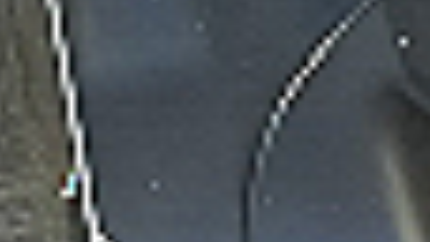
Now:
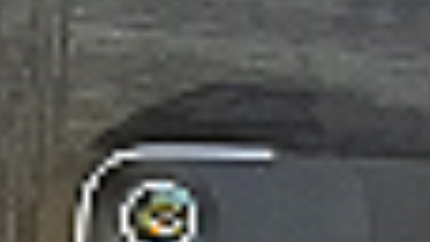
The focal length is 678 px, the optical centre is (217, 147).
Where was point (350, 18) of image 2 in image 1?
out of view
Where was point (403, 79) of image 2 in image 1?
out of view
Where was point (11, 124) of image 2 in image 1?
out of view
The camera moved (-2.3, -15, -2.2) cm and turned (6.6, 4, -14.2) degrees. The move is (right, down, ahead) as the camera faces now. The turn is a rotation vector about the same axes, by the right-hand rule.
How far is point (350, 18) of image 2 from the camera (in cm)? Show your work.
Match in image 1: out of view, so can't triangulate
Depth by eye ≈ 87.8 cm
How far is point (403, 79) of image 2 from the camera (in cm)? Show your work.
Match in image 1: out of view, so can't triangulate
Depth by eye ≈ 88.7 cm
